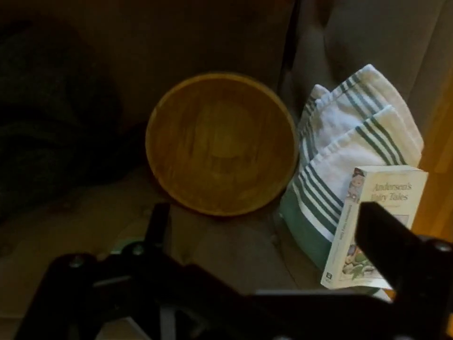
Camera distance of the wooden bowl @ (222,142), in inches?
Around 29.2 inches
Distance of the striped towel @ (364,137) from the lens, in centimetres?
Around 49.8 centimetres
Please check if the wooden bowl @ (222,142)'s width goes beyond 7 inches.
Yes
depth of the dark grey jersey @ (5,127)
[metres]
Around 0.516 metres
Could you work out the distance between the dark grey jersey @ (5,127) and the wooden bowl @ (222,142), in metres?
Around 0.407 metres
